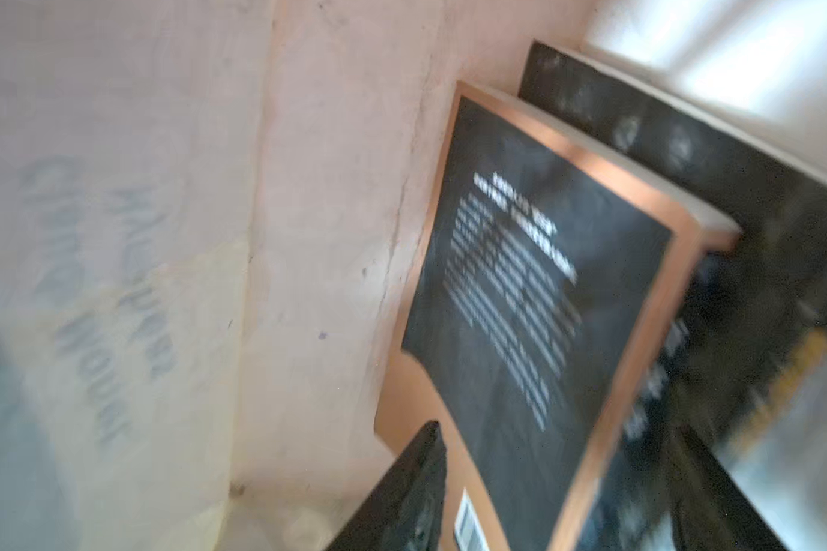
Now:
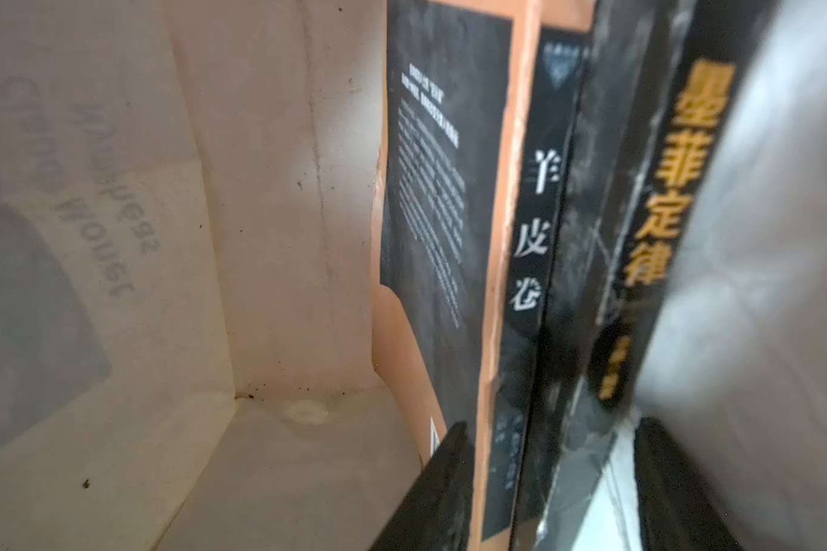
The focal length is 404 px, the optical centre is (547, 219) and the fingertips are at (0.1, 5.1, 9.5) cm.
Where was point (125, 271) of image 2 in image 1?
[124, 408]
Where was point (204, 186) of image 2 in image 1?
[249, 271]
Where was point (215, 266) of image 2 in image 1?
[238, 362]
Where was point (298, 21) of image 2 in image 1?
[416, 100]
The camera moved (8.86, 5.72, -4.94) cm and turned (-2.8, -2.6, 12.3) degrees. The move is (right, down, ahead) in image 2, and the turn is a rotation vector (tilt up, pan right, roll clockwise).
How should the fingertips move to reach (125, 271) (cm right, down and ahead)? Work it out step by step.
Match in image 1: (124, 408)
Lens distortion: small
Corrected for the turn = (124, 408) rotated by (2.8, 2.6, -12.3) degrees = (214, 455)
Disparity in y = 455 − 271 = 184 px
Pixels from centre = 455 − 219 = 236 px
Depth = (focal length × move down − pixels from centre × move ahead) ÷ disparity = (404 × 5.72 − 236 × (-4.94)) ÷ 184 = (2310.88 − (-1165.84)) ÷ 184 = 3476.72 ÷ 184 = 18.9 cm
Right of the camera = (x − centre x) × depth ÷ focal length = (125 − 547) × 18.9 ÷ 404 = -19.7 cm
Down from the camera = (y − centre y) × depth ÷ focal length = (271 − 219) × 18.9 ÷ 404 = 2.4 cm
From the fingertips = (right, down, depth) − fingertips = (-19.7, 2.4, 18.9) − (0.1, 5.1, 9.5) = (-19.8, -2.7, 9.4) cm
If I closed now, would that point be between the fingertips? no
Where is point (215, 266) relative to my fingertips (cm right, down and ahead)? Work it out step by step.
Match in image 1: (238, 362)
Lens distortion: small
Corrected for the turn = (238, 362) rotated by (2.8, 2.6, -12.3) degrees = (305, 393)
Disparity in y = 393 − 266 = 127 px
Pixels from centre = 393 − 219 = 174 px
Depth = (focal length × move down − pixels from centre × move ahead) ÷ disparity = (404 × 5.72 − 174 × (-4.94)) ÷ 127 = (2310.88 − (-859.56)) ÷ 127 = 3170.44 ÷ 127 = 25.0 cm
Right of the camera = (x − centre x) × depth ÷ focal length = (215 − 547) × 25.0 ÷ 404 = -20.5 cm
Down from the camera = (y − centre y) × depth ÷ focal length = (266 − 219) × 25.0 ÷ 404 = 2.9 cm
From the fingertips = (right, down, depth) − fingertips = (-20.5, 2.9, 25.0) − (0.1, 5.1, 9.5) = (-20.6, -2.2, 15.5) cm
If I closed now, would that point be between the fingertips? no
